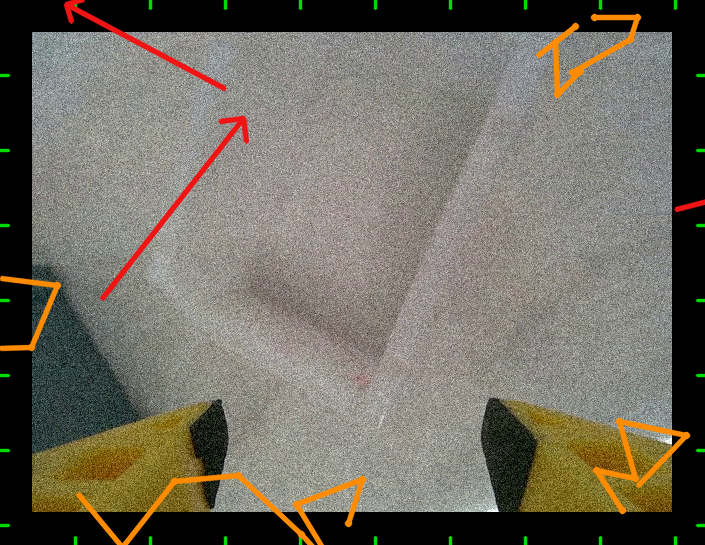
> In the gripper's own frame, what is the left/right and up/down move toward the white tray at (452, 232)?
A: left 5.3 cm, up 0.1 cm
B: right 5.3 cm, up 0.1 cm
B
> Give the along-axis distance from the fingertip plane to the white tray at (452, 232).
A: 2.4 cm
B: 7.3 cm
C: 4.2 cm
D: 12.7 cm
D
